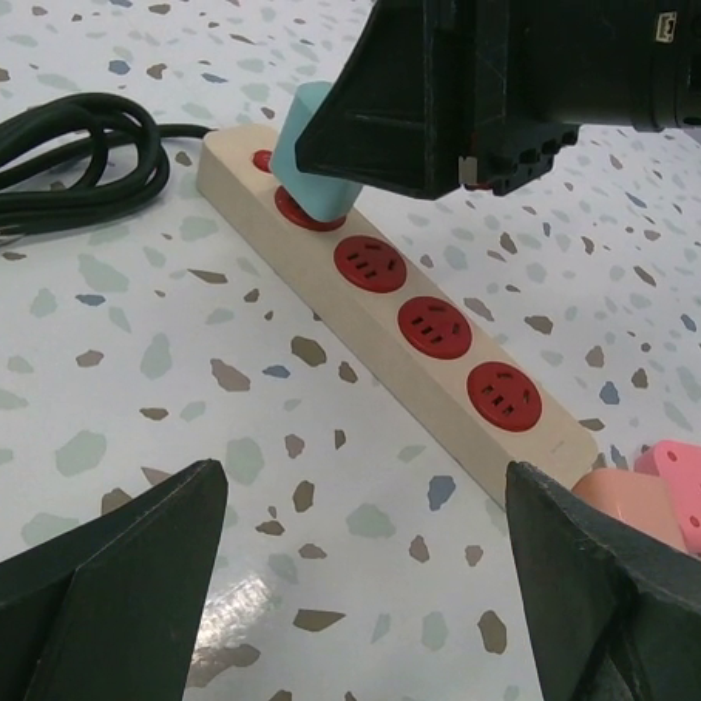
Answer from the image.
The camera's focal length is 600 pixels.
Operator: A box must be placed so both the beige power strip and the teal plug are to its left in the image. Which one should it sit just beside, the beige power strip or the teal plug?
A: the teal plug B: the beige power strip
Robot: B
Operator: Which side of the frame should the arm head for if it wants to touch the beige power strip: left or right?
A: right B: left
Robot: A
